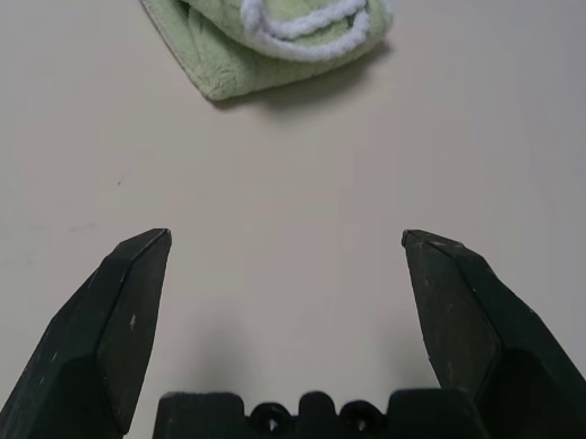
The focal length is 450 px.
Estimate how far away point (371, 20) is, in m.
0.230
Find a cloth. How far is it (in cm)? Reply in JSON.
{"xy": [256, 11], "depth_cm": 20.4}
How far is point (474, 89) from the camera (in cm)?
26.7
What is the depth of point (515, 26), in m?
0.310
